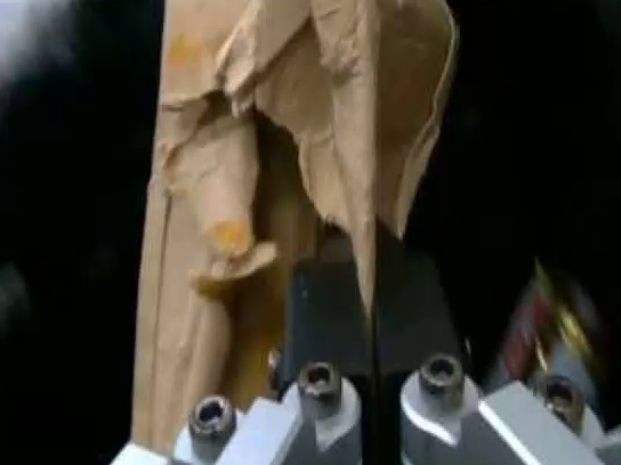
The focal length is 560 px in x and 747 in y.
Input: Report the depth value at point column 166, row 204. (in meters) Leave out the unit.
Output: 0.136
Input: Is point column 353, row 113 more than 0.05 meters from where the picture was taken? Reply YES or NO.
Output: YES
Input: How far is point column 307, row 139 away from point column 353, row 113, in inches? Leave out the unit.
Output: 0.6
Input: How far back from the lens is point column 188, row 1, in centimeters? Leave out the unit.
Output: 14.2
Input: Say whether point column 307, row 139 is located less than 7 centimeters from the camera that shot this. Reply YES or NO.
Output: NO
